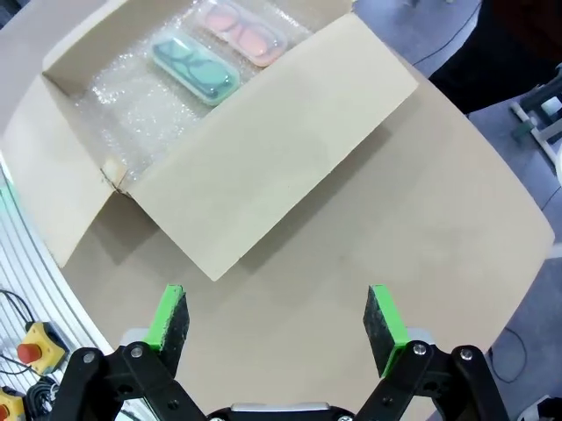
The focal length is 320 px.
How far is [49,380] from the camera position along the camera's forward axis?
0.44 meters

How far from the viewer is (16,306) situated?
1.437ft

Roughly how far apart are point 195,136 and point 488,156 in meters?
0.41

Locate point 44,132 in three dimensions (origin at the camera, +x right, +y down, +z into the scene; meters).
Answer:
(-0.289, -0.103, 0.301)

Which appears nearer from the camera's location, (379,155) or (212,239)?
(212,239)

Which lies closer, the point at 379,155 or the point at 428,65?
the point at 379,155

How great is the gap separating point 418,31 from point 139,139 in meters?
1.77

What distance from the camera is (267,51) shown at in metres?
0.40

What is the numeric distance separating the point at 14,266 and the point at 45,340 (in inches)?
5.94

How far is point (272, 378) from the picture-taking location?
35.2 centimetres

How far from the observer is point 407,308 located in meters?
0.37

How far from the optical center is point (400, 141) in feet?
1.33

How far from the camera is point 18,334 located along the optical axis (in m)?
0.46

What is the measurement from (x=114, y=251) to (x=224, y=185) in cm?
19.0

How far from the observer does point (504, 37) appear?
0.51m

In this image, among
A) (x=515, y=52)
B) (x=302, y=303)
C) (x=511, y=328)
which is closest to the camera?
(x=302, y=303)

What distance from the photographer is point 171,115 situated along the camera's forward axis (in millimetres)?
405

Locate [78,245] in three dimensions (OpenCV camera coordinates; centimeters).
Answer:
(-27.9, 3.9, 37.4)

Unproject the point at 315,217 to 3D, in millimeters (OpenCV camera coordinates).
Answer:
(42, 0, 386)

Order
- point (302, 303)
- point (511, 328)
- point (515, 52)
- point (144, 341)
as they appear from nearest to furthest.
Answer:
point (144, 341) < point (302, 303) < point (515, 52) < point (511, 328)

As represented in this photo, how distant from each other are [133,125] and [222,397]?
15.03 inches

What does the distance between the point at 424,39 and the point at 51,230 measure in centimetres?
191.4

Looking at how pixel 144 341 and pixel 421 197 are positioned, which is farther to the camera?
pixel 421 197
